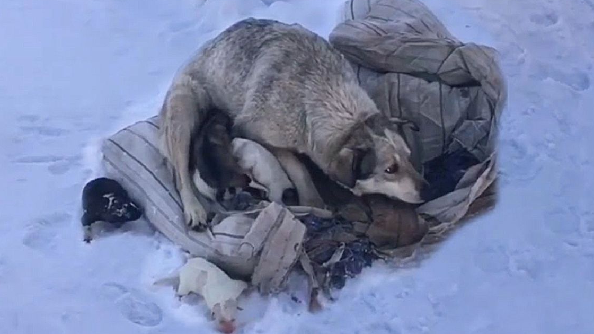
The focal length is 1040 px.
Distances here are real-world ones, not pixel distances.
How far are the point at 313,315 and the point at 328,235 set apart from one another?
1.31 ft

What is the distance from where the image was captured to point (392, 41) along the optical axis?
5628 millimetres

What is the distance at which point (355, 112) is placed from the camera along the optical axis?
511cm

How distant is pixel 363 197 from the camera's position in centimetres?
499

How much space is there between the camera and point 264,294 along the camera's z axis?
469cm

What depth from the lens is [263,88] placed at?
5265 millimetres

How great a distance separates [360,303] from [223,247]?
668mm

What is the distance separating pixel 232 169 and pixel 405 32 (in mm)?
1341

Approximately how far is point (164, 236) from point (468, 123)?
5.50ft

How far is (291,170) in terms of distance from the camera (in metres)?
5.17

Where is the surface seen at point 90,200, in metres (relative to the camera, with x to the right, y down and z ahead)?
(-1.00, 0.16, 5.08)

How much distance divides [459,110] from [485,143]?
244mm

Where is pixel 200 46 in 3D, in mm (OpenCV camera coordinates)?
(-600, -747, 6468)

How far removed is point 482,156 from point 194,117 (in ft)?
4.87

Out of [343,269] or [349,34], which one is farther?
[349,34]

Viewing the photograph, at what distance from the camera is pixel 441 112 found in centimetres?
545

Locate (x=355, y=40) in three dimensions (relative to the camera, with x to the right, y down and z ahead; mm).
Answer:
(324, -696, 5712)

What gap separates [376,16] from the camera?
20.0 feet

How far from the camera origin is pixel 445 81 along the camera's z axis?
5540 millimetres
